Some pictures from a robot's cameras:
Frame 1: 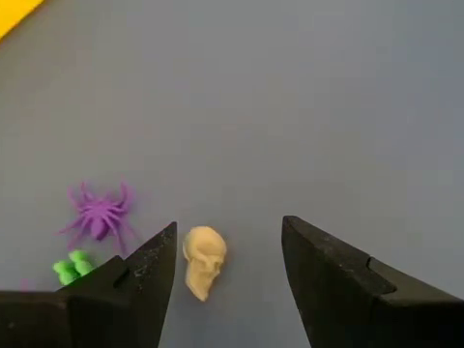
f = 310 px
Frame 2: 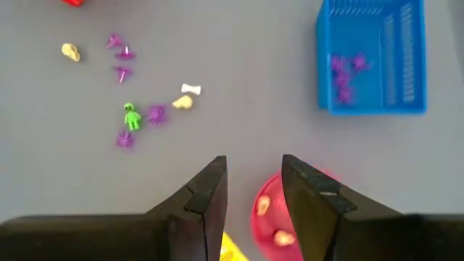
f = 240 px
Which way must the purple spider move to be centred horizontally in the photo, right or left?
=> right
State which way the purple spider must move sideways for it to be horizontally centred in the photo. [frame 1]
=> right
